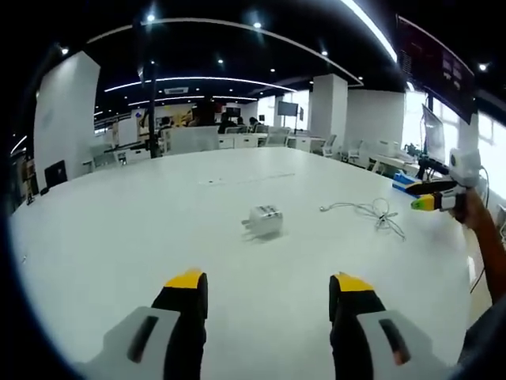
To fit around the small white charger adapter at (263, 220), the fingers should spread 6 centimeters.
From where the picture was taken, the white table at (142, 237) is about 20 centimeters away.
